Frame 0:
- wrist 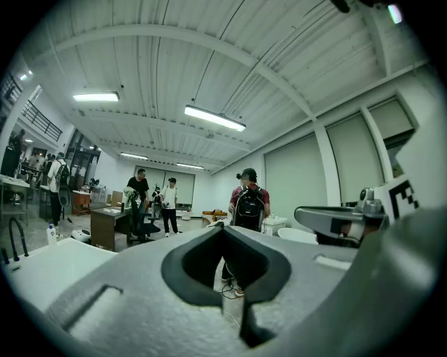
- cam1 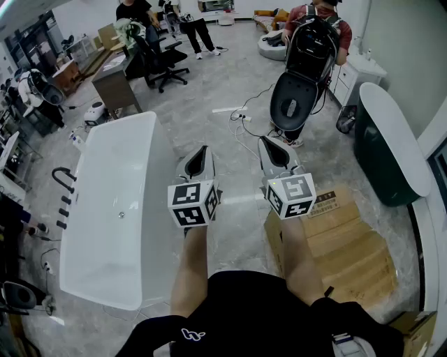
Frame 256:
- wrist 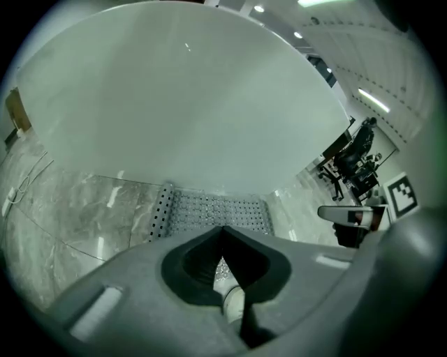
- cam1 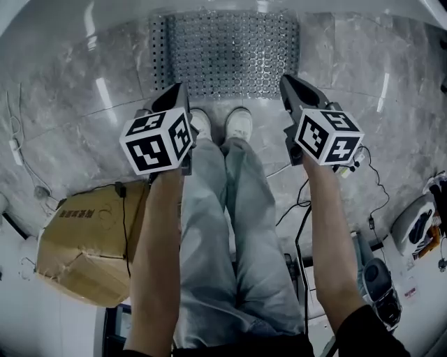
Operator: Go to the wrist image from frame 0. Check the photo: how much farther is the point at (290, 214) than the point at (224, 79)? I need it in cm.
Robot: About 82 cm
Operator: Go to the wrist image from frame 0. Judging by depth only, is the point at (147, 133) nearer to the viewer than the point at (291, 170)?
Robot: No
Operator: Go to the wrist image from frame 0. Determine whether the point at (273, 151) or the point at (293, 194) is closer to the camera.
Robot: The point at (293, 194)
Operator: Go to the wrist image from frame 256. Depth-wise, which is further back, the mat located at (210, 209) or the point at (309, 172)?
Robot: The point at (309, 172)
